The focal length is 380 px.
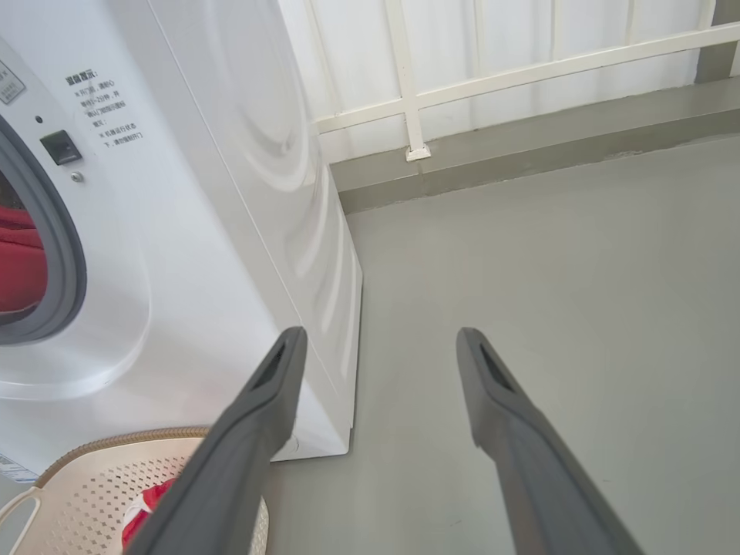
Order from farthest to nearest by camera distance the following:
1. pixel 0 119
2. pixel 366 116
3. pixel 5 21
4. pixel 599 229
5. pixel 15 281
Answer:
pixel 366 116 → pixel 599 229 → pixel 15 281 → pixel 0 119 → pixel 5 21

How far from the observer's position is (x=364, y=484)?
499 mm

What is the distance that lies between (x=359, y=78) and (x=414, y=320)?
0.709 meters

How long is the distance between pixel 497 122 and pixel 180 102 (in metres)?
1.084

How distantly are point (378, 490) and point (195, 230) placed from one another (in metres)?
0.397

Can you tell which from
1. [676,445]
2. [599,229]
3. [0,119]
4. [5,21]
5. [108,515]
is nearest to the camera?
[5,21]

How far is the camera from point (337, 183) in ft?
3.518

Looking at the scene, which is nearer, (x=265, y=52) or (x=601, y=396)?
(x=265, y=52)

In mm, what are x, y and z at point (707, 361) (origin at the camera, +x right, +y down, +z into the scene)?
(460, 114, 503)

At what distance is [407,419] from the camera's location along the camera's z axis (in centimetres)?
55.7

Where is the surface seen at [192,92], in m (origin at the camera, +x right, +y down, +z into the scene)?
(-0.131, -0.137, 0.273)

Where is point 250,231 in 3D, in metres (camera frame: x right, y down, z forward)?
(-0.106, -0.041, 0.334)

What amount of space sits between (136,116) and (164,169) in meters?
0.037

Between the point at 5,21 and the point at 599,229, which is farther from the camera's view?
the point at 599,229

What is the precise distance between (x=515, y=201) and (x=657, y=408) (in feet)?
1.868

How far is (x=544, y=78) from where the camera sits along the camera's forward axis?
993 millimetres

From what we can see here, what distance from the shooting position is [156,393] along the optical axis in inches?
17.04

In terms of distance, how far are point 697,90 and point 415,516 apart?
1.277 m

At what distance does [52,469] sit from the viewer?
46.3 centimetres

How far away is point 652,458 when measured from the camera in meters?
0.436

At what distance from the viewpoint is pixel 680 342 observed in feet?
1.758

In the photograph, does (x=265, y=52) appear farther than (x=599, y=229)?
No

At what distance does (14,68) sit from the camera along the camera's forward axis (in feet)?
0.777
